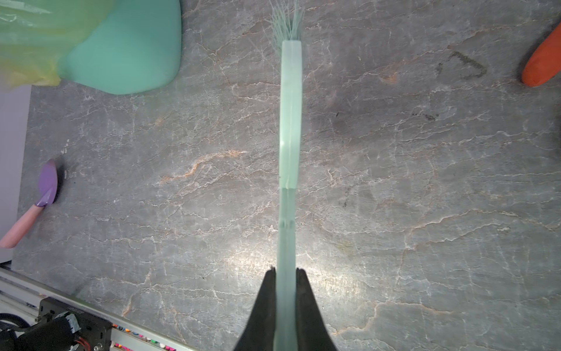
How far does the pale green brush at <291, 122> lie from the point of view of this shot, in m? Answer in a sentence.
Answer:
The pale green brush at <291, 122> has a depth from the camera of 0.092 m.
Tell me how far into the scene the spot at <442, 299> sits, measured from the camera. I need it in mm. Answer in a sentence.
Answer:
The distance from the camera to the spot at <442, 299> is 227 mm.
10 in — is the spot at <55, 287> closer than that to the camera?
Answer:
No
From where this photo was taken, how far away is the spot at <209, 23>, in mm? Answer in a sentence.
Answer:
The range from the camera to the spot at <209, 23> is 338 mm.
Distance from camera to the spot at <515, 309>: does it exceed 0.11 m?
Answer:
Yes
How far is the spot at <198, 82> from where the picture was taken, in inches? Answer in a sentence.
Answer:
In camera coordinates, the spot at <198, 82> has a depth of 13.3 in.
